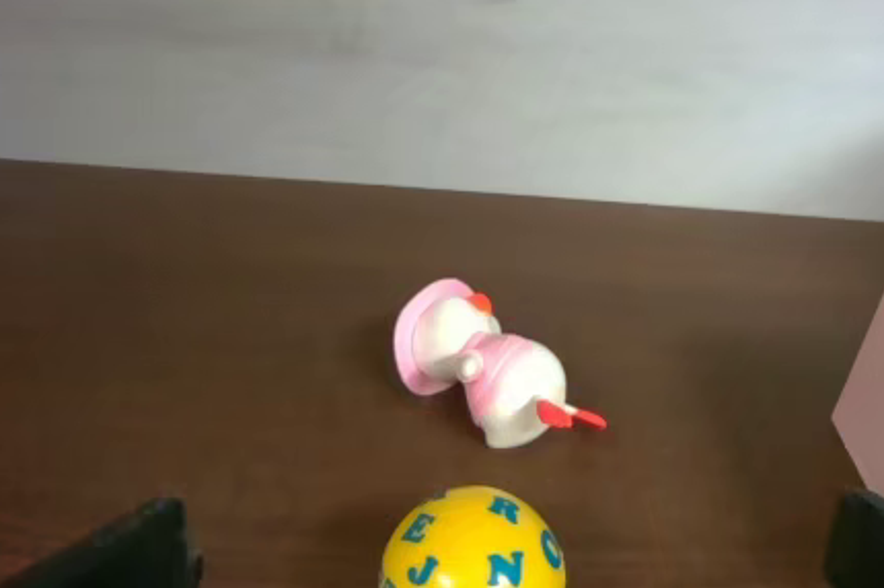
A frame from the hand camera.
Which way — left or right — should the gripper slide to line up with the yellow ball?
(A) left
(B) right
A
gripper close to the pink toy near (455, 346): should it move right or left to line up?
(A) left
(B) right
A
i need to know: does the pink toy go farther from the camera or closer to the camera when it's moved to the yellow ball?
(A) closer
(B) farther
A
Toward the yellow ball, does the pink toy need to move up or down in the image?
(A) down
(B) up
A
